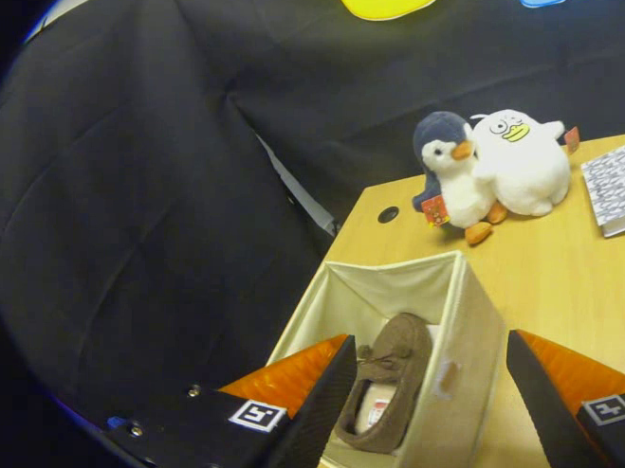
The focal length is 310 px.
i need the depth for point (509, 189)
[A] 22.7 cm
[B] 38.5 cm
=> [B]
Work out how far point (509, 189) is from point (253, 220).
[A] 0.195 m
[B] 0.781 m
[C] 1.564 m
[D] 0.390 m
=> [B]
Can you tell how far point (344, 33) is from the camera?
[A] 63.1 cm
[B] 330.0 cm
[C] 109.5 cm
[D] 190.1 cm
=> [A]
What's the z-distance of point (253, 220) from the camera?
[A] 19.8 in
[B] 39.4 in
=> [B]
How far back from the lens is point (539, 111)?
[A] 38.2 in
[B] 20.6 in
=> [B]
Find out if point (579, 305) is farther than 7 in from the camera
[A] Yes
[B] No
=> [A]
